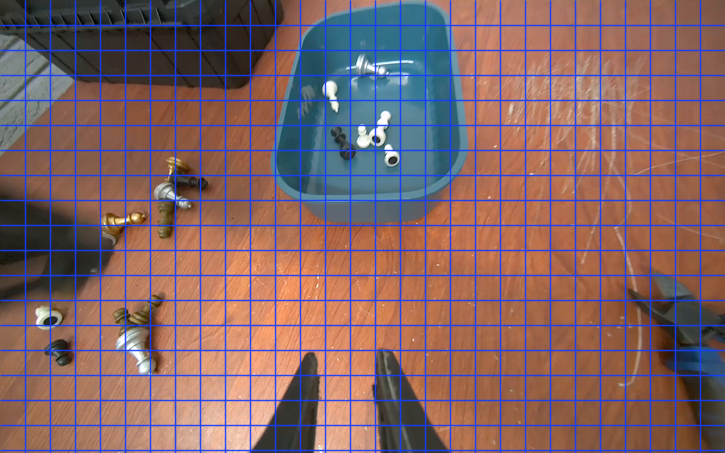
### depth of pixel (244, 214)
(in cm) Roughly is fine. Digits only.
29

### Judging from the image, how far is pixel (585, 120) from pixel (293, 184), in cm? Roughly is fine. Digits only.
31

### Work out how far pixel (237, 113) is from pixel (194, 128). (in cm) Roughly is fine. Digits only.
7

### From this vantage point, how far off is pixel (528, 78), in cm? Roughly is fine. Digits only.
30

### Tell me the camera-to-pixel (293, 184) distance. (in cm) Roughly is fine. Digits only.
25

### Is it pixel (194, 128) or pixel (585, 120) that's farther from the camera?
pixel (194, 128)

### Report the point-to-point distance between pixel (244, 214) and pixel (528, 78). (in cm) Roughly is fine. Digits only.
36

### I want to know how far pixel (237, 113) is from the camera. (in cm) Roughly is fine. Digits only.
36

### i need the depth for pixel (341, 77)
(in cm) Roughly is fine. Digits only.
35

